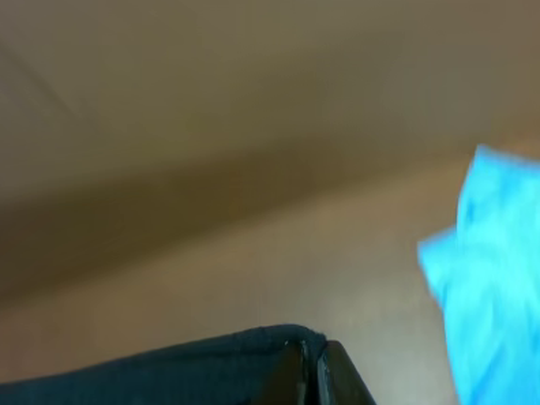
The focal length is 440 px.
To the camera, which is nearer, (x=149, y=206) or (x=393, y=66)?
(x=393, y=66)

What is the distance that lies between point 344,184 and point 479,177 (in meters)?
0.156

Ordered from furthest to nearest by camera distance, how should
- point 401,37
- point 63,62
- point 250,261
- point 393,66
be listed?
point 250,261 > point 393,66 > point 401,37 > point 63,62

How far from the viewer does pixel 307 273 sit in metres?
0.498

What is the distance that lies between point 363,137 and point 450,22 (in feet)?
0.476

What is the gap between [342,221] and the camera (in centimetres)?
51.5

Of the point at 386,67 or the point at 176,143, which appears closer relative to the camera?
the point at 386,67

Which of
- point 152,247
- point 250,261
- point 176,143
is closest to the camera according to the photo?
point 176,143

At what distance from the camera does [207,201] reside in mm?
509

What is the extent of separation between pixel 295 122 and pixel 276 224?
0.153 meters

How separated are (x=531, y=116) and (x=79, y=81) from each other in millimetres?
475

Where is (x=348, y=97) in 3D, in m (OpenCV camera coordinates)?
(0.075, -0.100, 0.414)

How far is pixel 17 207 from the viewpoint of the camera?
455 millimetres

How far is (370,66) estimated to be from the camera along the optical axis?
0.387 meters

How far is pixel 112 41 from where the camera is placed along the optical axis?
1.057ft

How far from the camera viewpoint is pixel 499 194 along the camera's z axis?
17.95 inches

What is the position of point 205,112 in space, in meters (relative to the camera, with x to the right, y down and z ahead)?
(-0.056, -0.079, 0.396)

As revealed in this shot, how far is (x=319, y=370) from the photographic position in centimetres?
7.7

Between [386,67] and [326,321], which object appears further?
[326,321]

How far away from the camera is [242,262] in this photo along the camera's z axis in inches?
20.91

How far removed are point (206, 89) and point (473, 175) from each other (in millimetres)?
308

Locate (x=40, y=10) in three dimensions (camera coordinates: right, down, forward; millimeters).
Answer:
(-145, -123, 294)

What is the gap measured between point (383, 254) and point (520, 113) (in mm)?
229
